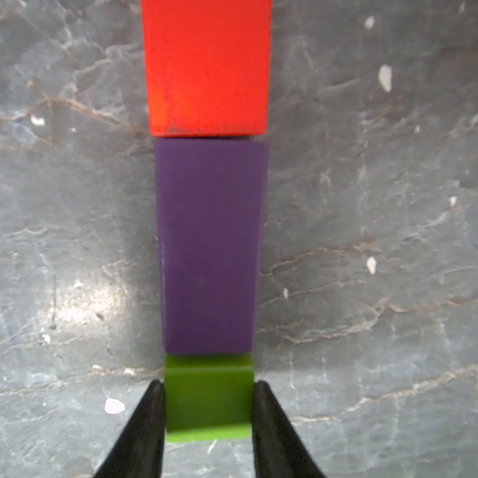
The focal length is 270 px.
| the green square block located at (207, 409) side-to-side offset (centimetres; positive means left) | +0.3 |
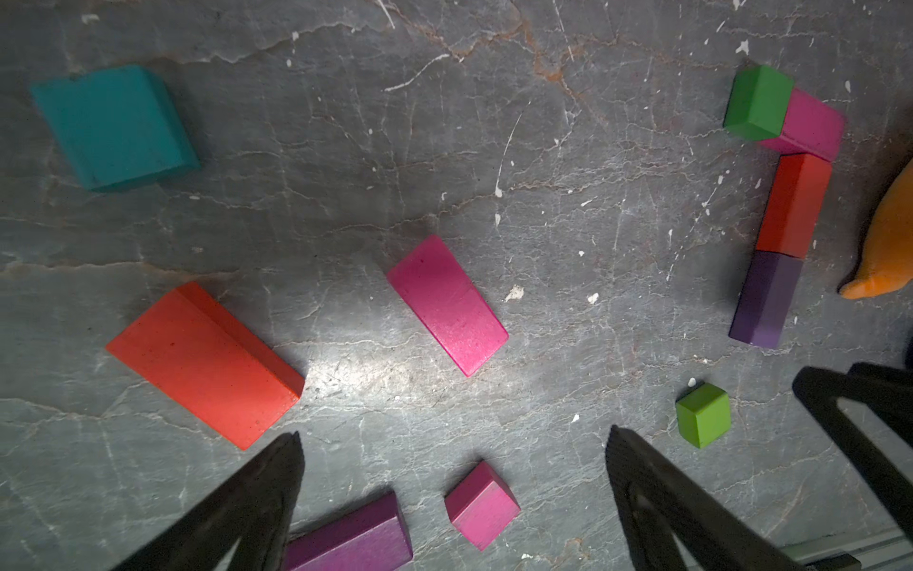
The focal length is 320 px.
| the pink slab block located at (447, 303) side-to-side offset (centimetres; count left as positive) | +0.3 |
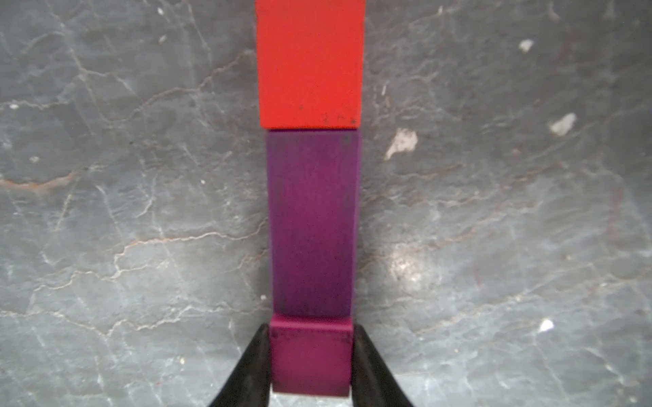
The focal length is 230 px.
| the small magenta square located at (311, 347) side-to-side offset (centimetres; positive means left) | +0.2 |
